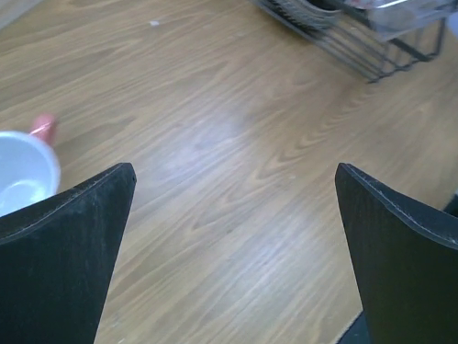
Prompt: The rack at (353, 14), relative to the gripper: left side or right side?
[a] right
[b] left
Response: a

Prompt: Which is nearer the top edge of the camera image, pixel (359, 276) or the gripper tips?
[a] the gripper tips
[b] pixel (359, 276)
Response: a

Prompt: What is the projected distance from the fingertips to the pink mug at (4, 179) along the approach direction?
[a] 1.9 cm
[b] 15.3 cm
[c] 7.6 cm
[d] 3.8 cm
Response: c

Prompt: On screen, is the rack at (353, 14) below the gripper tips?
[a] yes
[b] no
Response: b

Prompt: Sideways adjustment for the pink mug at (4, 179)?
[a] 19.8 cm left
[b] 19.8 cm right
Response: a

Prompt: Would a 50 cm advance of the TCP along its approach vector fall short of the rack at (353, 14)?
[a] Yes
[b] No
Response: b

